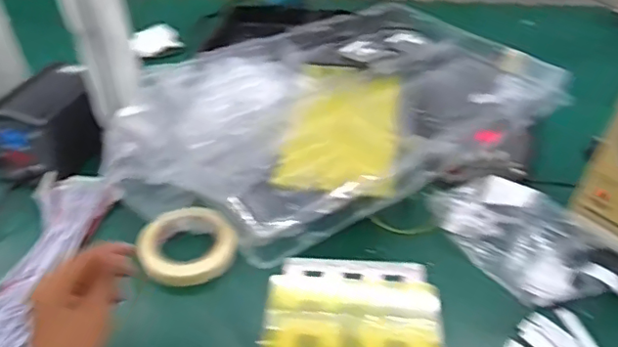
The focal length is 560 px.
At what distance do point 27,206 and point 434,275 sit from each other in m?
0.538

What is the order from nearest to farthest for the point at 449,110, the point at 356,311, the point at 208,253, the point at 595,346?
the point at 356,311 → the point at 595,346 → the point at 208,253 → the point at 449,110

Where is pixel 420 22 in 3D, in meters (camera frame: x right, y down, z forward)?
(0.172, -0.233, 0.902)

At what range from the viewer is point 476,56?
0.826 meters

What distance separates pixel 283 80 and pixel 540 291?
0.433m

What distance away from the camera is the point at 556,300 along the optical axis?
63.0cm

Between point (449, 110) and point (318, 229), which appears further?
point (449, 110)

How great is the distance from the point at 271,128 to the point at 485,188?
0.283 meters

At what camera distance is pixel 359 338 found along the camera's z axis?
1.457 ft

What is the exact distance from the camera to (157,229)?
69.6 cm

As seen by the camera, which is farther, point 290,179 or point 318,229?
point 290,179

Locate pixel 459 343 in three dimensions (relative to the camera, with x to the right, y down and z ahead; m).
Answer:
(0.158, 0.180, 0.599)

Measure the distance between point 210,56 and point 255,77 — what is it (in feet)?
0.250

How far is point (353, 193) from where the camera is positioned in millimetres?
597

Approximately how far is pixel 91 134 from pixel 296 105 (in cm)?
31.4

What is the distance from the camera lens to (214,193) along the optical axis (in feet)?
2.194

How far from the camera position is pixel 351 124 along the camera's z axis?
751mm

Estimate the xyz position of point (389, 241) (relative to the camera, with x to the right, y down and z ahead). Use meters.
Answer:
(0.099, 0.086, 0.707)

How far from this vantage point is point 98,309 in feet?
1.522

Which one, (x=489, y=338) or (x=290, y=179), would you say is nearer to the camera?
(x=489, y=338)

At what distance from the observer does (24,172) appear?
769 millimetres

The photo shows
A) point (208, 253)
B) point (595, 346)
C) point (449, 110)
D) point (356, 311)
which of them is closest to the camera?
point (356, 311)
